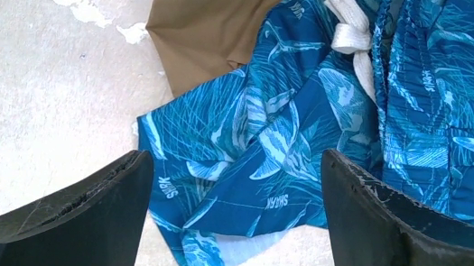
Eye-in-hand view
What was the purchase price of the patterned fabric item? The photo cannot show its price.
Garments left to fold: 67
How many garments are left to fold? 67 garments.
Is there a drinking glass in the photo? No, there is not.
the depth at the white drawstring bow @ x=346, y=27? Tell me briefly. The white drawstring bow @ x=346, y=27 sits about 24.1 centimetres away.
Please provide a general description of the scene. A blue fabric item with a leaf-like pattern, which appears to be a garment, lies on a pale surface with a white cord knotted near its top. A plain brown area is visible at the upper part of the image. Two dark gripper fingers extend into view from the lower left and lower right.
